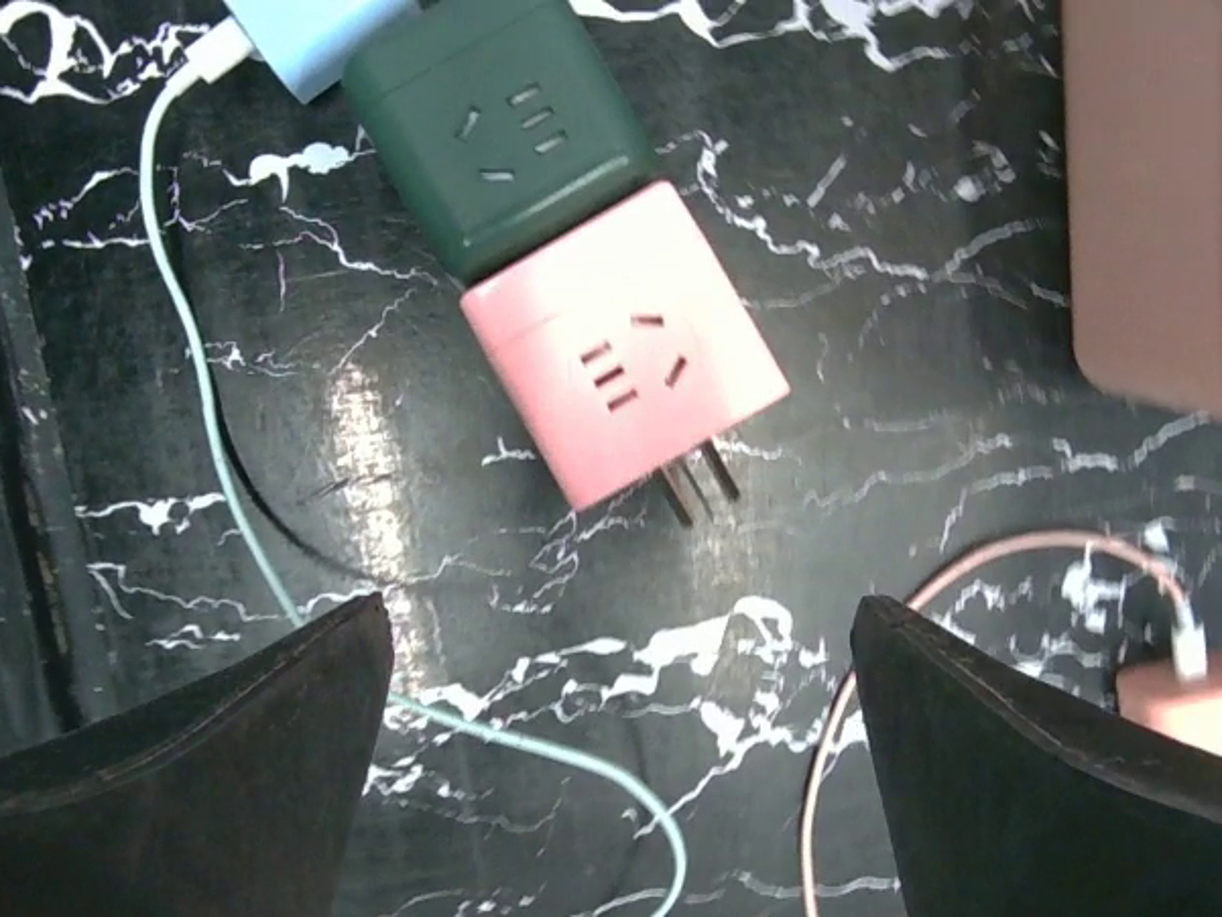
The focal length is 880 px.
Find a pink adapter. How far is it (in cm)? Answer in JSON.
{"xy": [615, 330], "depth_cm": 20.7}
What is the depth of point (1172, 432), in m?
0.287
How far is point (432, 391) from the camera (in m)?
0.268
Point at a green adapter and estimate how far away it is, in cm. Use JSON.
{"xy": [495, 116], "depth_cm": 19.9}
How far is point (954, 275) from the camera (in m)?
0.273
